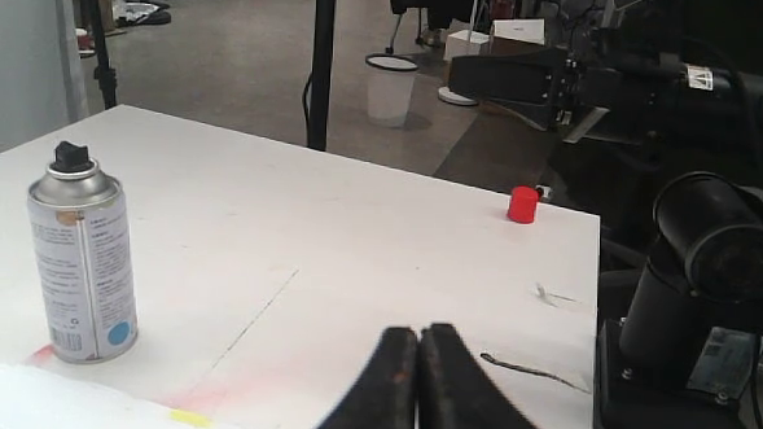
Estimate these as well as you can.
the spray can offset from the fingertips along pointing direction: 294 millimeters
gripper advance to level with the black nozzle: 306 millimeters
